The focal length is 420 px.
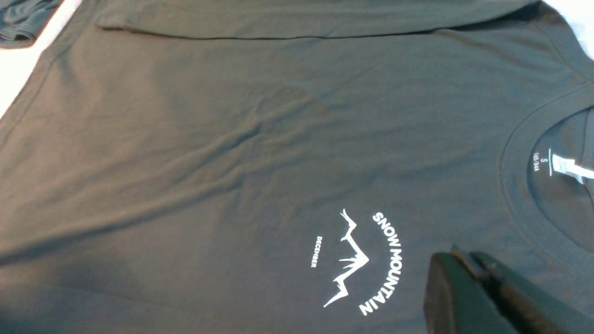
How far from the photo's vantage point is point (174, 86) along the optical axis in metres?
0.51

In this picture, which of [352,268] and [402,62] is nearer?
[352,268]

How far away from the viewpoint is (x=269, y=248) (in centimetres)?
37.7

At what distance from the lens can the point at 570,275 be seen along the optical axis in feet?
1.05

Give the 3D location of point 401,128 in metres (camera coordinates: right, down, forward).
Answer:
(0.096, -0.047, 0.420)

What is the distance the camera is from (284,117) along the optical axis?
45.5cm

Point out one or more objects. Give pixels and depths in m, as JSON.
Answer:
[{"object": "collar", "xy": [515, 185], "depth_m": 0.367}]

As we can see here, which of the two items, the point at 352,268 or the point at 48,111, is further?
the point at 48,111

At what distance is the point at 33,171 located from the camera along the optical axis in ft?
1.57

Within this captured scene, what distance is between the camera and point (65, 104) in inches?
20.85

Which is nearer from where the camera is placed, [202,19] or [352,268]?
[352,268]

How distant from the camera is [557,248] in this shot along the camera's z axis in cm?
33.4

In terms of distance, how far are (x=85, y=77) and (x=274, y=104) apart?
0.894 ft

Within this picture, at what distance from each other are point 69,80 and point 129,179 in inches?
8.22

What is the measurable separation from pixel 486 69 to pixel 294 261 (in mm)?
280

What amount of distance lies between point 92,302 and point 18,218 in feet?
0.48

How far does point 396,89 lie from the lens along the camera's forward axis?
44.8 cm

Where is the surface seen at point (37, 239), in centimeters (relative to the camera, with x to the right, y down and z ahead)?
(-27.1, 6.6, 42.8)
